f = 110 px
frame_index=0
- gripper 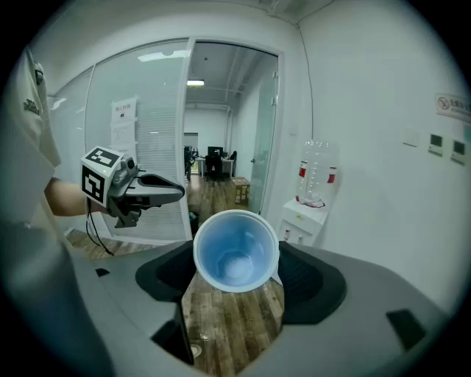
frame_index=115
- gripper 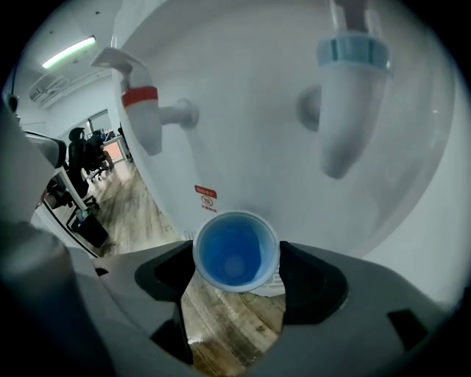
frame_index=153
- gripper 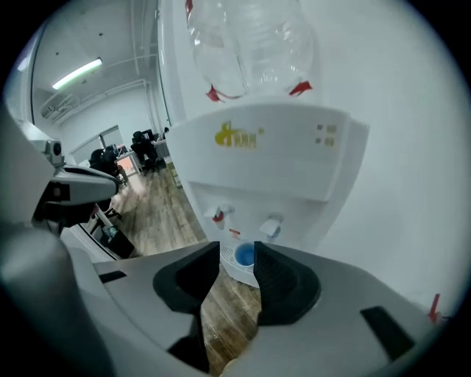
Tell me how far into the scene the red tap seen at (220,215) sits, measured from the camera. 213 mm
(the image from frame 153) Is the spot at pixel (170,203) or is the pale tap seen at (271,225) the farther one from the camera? the spot at pixel (170,203)
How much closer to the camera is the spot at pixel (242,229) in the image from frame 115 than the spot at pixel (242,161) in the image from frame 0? 3190 mm
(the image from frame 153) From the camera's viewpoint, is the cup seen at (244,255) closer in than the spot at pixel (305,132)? no
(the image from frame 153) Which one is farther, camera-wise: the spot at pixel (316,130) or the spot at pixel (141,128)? the spot at pixel (141,128)
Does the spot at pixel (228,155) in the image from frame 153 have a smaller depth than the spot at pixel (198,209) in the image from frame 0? yes
